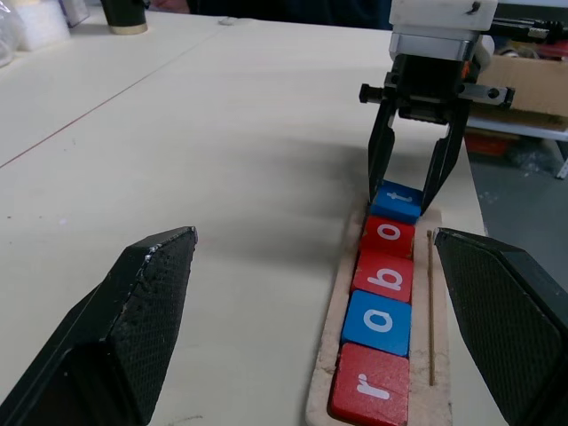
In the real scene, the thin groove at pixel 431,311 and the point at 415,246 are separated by 52 millimeters, point to point.
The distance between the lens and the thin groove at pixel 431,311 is 195 millimeters.
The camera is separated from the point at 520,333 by 66 millimeters.
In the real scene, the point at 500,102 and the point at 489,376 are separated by 181 millimeters, point to point.
